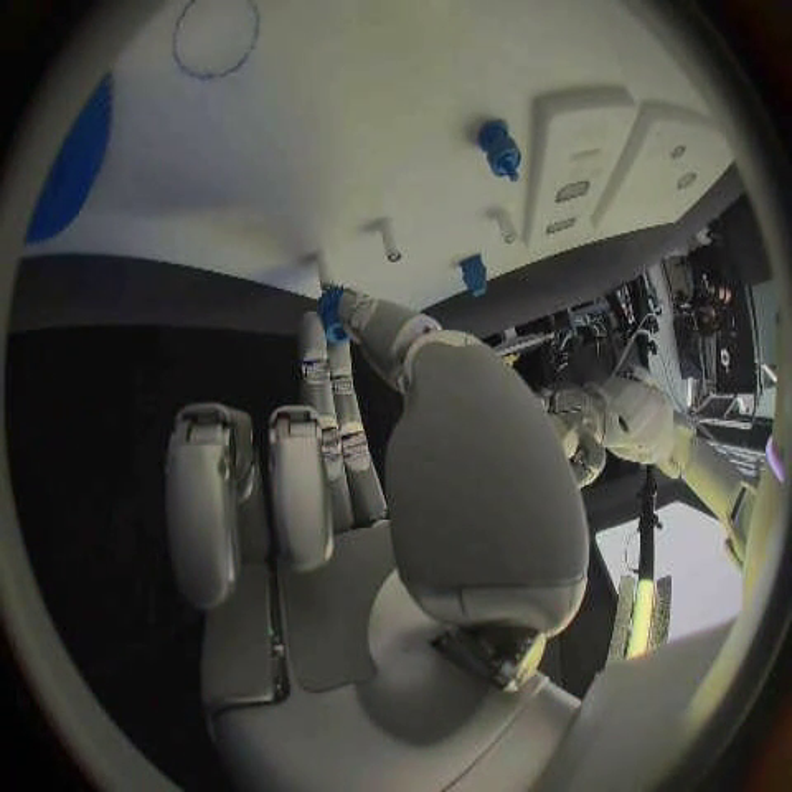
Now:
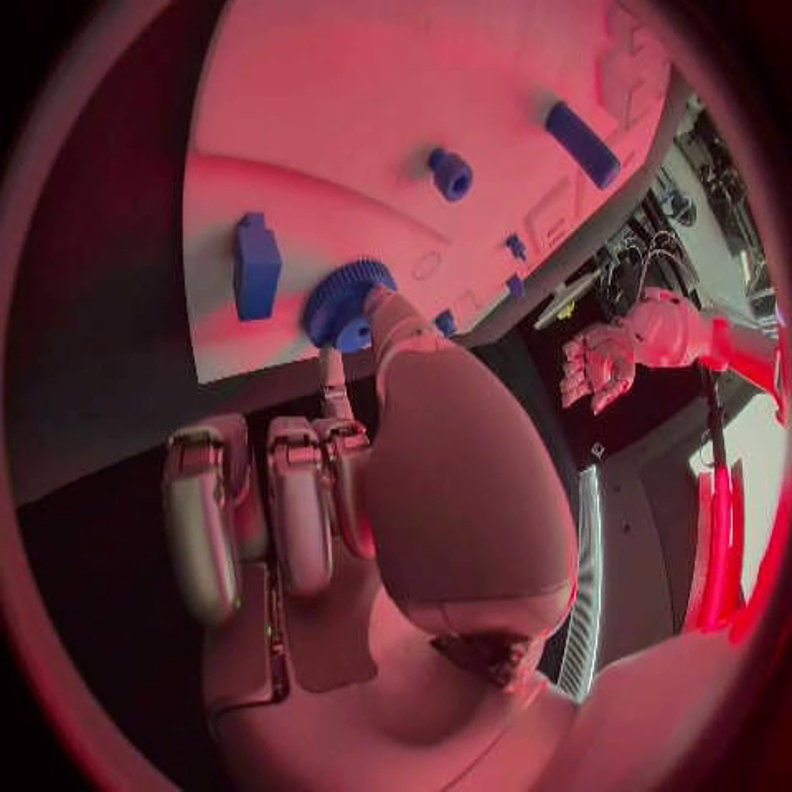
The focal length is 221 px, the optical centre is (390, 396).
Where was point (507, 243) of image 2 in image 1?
[484, 137]
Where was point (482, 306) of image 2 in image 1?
[413, 285]
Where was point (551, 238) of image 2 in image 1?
[556, 217]
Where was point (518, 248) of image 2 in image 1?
[507, 151]
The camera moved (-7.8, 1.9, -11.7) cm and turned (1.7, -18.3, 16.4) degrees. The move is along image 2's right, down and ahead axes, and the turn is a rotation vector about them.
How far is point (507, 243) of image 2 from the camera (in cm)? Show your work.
Same point in image 1: (484, 137)
Lens distortion: too large to triangulate
Estimated depth: about 17.2 cm
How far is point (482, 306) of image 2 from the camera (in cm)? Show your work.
Same point in image 1: (413, 285)
Lens distortion: too large to triangulate
Estimated depth: about 29.8 cm
